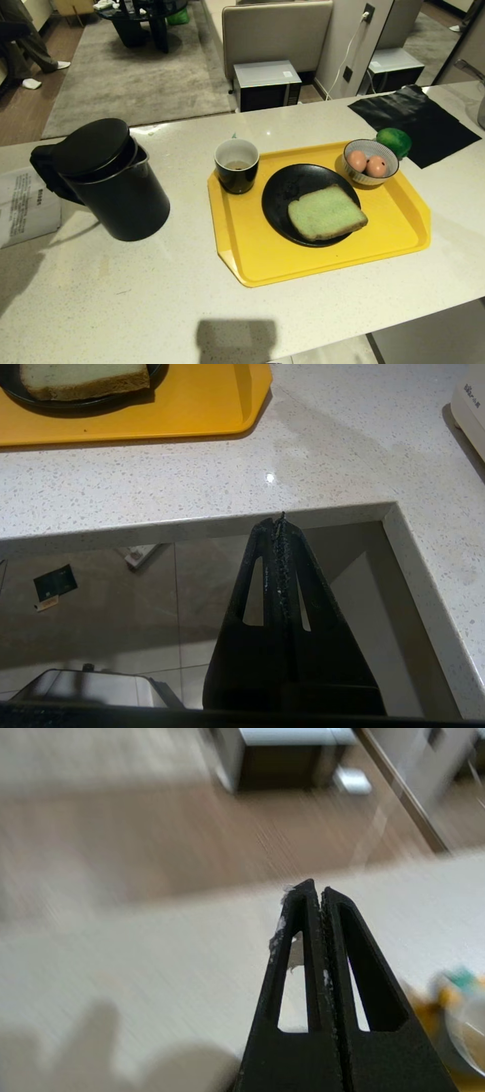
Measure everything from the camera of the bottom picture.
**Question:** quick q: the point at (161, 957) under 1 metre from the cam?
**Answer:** Yes.

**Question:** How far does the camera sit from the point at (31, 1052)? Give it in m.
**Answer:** ~0.400 metres.

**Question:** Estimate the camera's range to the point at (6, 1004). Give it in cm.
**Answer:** ~42.0 centimetres.

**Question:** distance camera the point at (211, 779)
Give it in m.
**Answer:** ~1.880 metres.

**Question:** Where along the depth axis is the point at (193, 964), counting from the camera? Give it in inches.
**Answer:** ~18.6 inches.

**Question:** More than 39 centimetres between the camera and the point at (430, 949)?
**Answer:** Yes.

